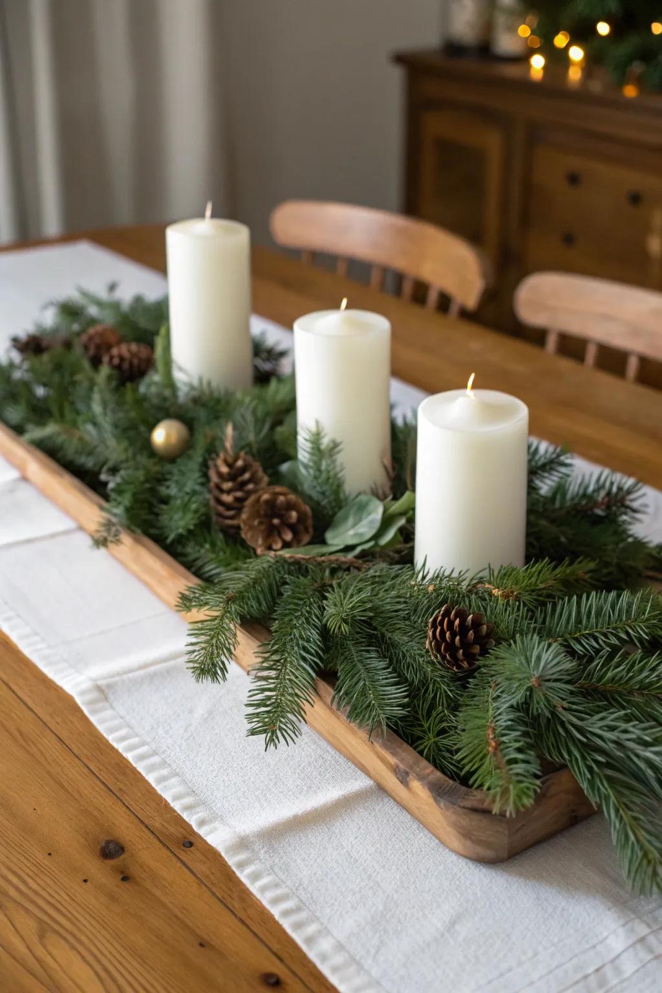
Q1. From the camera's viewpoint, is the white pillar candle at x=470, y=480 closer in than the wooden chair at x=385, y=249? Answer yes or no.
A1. yes

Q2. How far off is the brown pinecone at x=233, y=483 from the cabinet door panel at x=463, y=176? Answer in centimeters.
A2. 249.0 cm

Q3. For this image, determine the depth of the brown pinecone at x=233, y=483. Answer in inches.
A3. 57.6 in

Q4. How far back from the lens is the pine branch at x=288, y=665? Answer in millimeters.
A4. 1279 mm

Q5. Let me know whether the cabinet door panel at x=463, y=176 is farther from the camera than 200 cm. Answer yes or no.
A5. yes

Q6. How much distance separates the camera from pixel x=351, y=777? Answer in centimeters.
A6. 127.7 cm

